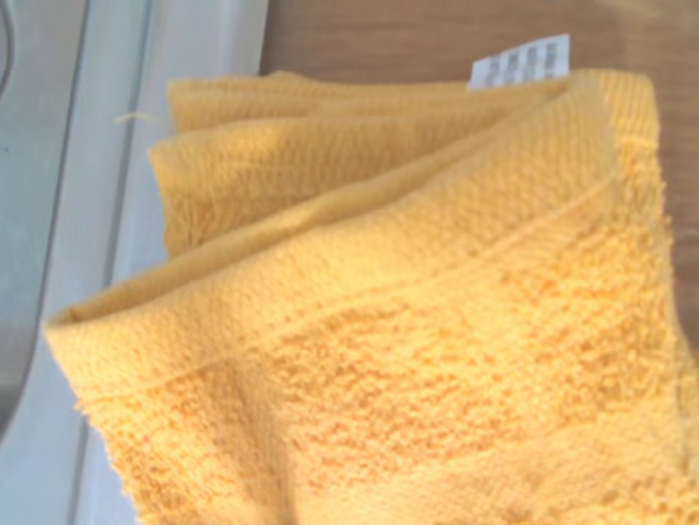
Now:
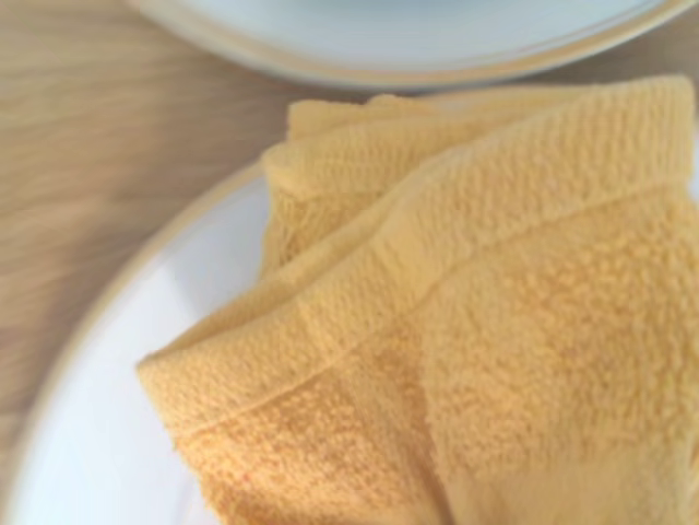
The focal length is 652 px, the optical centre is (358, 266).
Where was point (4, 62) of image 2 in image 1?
out of view
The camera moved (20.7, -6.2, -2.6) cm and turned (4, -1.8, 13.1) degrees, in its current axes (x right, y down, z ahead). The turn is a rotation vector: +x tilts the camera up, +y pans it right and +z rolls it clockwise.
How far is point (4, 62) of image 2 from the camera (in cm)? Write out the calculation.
Match in image 1: out of view, so can't triangulate
Estimated depth ≈ 19.0 cm
